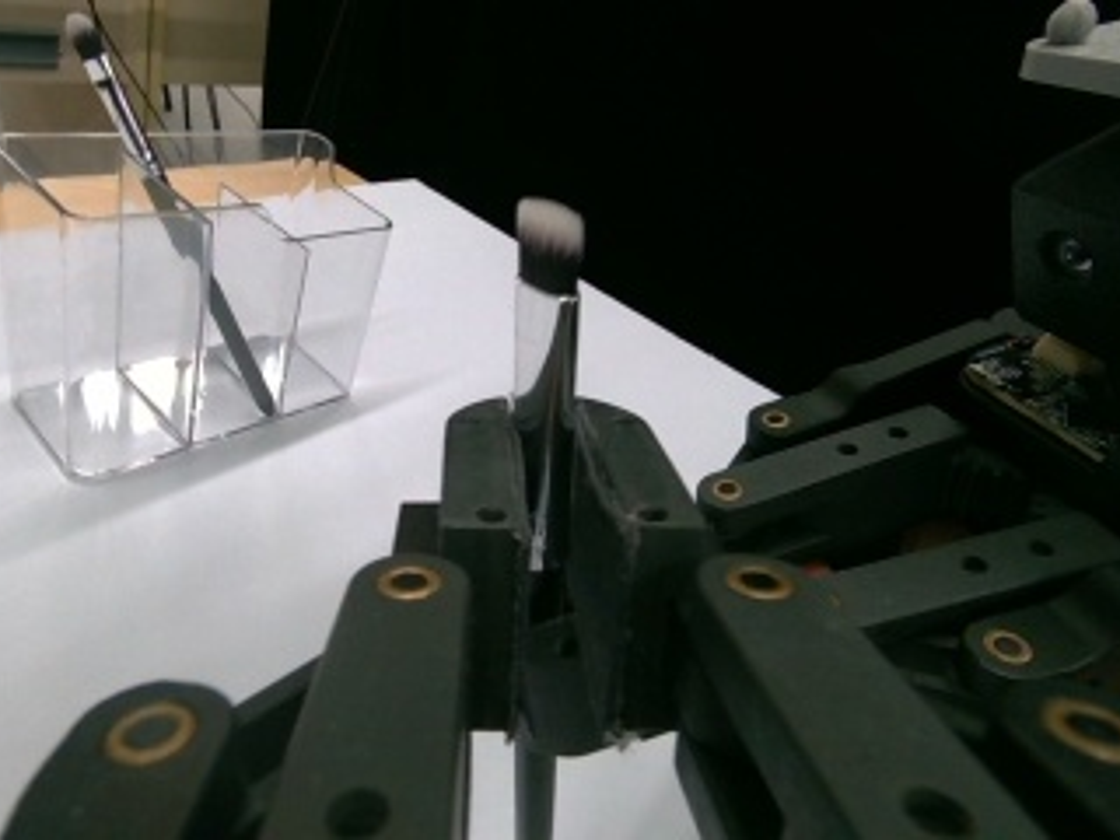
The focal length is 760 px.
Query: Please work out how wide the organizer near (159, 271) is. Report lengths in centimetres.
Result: 13.0
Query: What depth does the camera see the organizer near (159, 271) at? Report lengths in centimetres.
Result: 23.4
